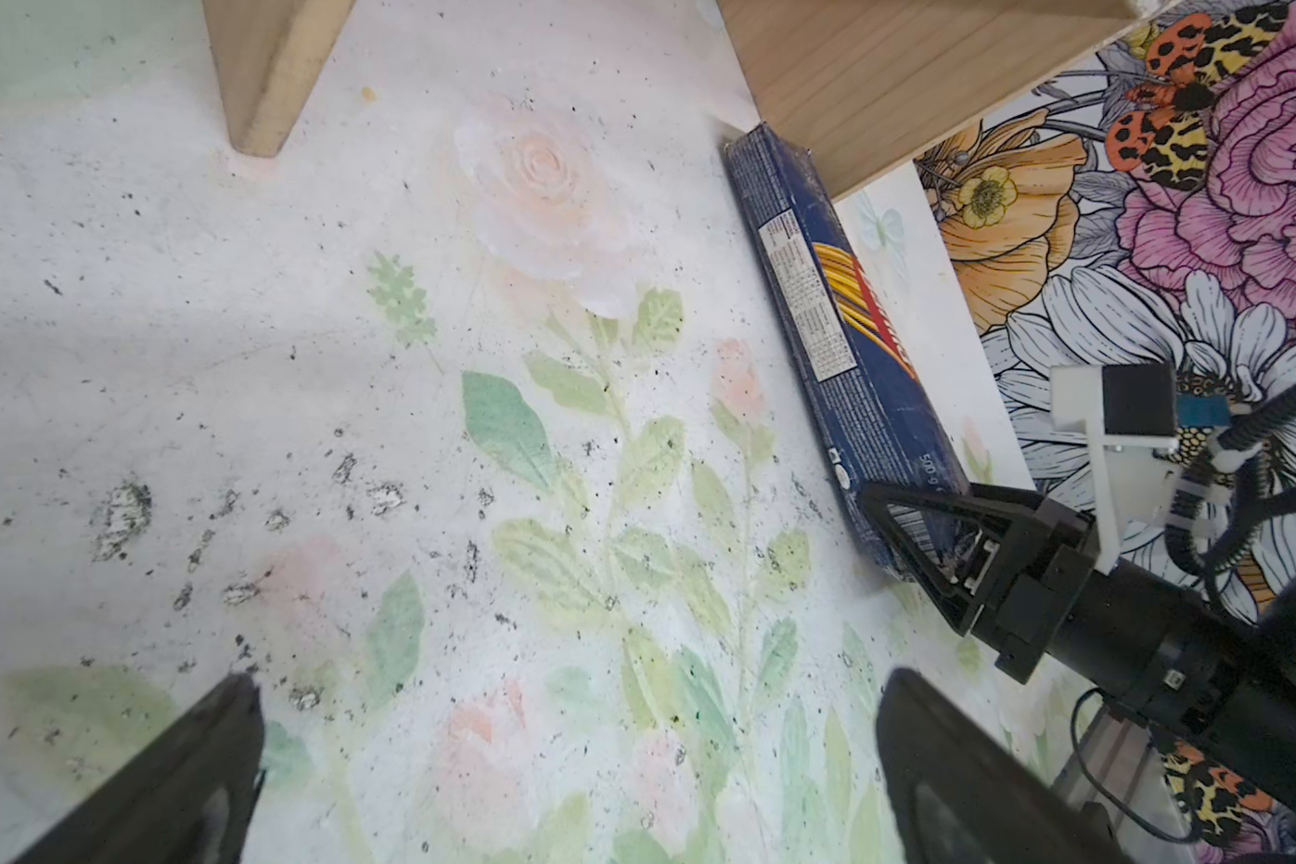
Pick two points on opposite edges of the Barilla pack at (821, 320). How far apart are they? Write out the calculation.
Actual size: about 21.8 cm
Opposite edges: (735, 142), (901, 484)
Size in pixels = sqrt((901 - 735)^2 + (484 - 142)^2) = 380 px
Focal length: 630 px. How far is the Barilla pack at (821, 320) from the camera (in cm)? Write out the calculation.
Depth = focal length * actual size / size in pixels = 630 * 21.8 / 380 = 36.1 cm
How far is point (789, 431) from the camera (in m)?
0.366
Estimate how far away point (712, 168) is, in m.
0.411
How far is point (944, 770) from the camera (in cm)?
8.1
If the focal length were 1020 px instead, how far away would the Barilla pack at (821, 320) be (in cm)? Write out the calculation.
Depth = focal length * actual size / size in pixels = 1020 * 21.8 / 380 = 58.5 cm
